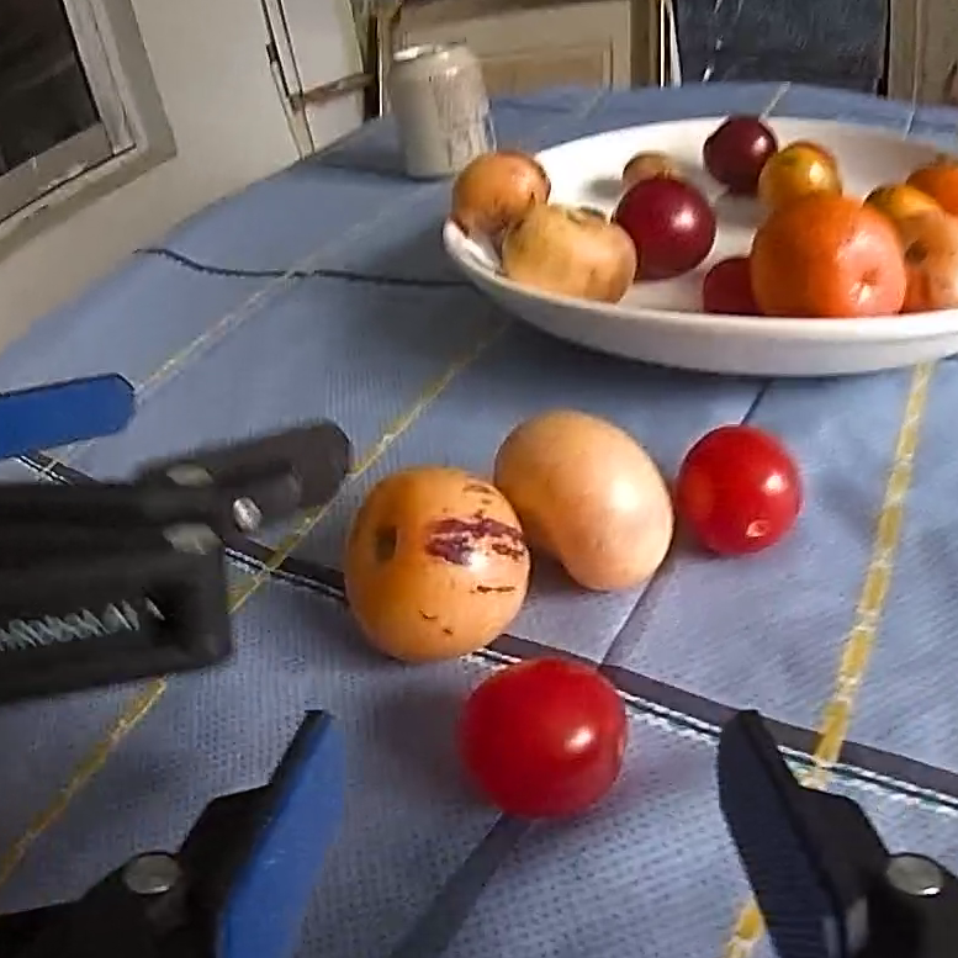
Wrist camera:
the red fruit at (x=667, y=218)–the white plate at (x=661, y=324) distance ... 8.6 cm
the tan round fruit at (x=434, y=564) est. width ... 4.1 cm
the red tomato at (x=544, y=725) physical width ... 3.1 cm
